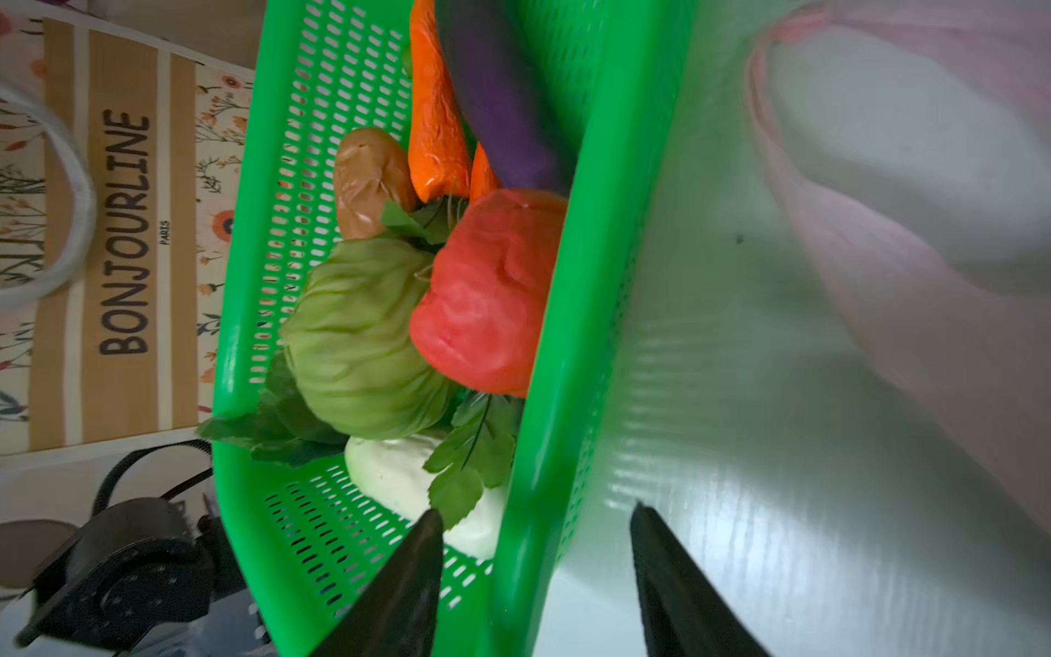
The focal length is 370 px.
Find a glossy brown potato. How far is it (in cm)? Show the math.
Position in the image: (364, 188)
Edges: (334, 188), (409, 175)
Apparent size = √((409 − 334)² + (188 − 175)²) = 76 px
True size ≈ 4.8 cm
Distance from the camera = focal length × true size ÷ apparent size = 370 × 4.8 ÷ 76 = 23.4 cm
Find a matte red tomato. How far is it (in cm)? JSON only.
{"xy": [489, 296], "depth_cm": 12.0}
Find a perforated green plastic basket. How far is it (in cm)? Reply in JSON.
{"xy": [272, 512], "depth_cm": 21.0}
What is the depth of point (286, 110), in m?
0.232
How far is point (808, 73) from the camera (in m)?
0.138
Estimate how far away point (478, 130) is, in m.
0.196
